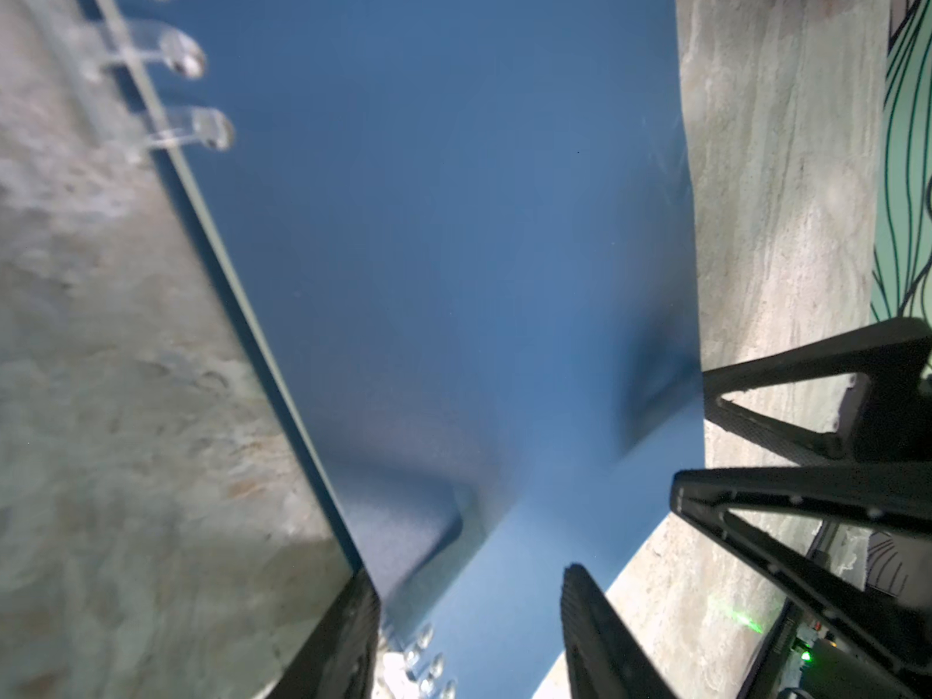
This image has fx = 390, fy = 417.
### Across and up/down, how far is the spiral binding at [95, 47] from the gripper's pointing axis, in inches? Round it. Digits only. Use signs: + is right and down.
-2, -4

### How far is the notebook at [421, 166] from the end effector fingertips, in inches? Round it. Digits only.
4

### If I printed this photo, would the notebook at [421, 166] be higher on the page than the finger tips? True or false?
true

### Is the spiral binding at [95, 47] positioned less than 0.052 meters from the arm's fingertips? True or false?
false

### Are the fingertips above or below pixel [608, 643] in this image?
above

